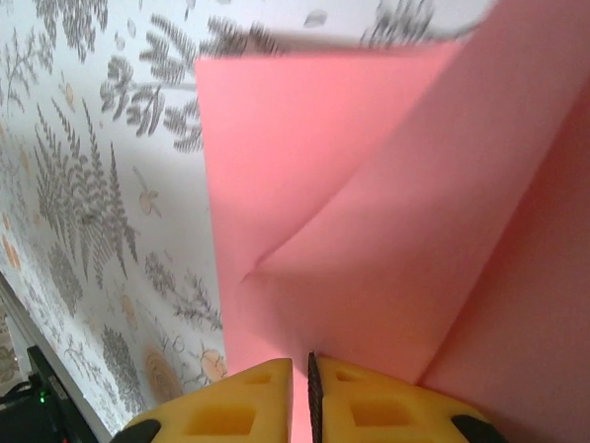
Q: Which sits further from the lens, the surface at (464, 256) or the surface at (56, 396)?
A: surface at (56, 396)
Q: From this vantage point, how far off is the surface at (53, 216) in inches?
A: 9.7
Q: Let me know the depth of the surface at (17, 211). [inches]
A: 13.0
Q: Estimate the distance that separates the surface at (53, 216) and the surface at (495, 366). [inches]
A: 10.4
